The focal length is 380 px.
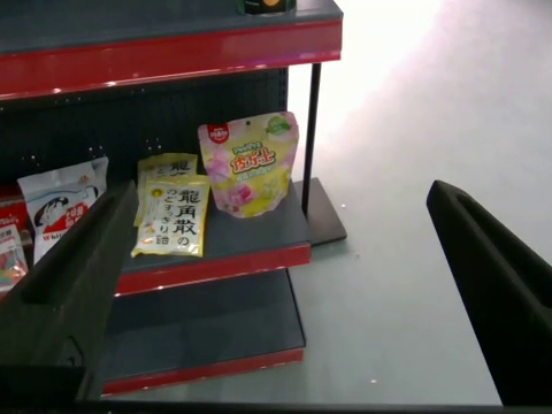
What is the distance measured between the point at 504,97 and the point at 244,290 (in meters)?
1.649

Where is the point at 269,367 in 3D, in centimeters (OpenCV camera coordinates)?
(-1.9, 46.1, 108.6)

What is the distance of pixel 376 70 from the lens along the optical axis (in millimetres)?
1990

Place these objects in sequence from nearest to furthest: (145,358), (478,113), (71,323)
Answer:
(71,323), (145,358), (478,113)

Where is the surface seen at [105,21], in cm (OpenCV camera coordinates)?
(-17.9, -19.5, 38.8)

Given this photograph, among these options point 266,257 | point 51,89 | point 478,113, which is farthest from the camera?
point 478,113

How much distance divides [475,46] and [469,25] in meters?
0.208

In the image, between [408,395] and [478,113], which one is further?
[478,113]

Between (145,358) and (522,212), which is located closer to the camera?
(145,358)

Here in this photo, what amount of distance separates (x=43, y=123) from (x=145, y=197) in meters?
0.259

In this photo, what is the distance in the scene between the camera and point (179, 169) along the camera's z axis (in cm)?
81.0

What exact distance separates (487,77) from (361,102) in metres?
0.701

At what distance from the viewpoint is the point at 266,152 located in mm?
670

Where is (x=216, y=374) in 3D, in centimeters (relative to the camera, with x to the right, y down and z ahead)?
(-16.5, 46.6, 104.3)

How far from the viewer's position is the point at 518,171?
1.672 metres

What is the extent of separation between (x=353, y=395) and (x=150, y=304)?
618 millimetres

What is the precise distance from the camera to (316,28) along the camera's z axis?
393 millimetres

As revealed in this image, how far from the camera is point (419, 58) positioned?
2.063 meters

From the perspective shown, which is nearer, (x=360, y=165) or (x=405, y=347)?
(x=405, y=347)

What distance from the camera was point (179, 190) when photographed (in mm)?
771

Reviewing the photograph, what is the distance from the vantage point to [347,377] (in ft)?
3.548

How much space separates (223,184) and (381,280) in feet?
2.567

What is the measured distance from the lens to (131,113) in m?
0.773
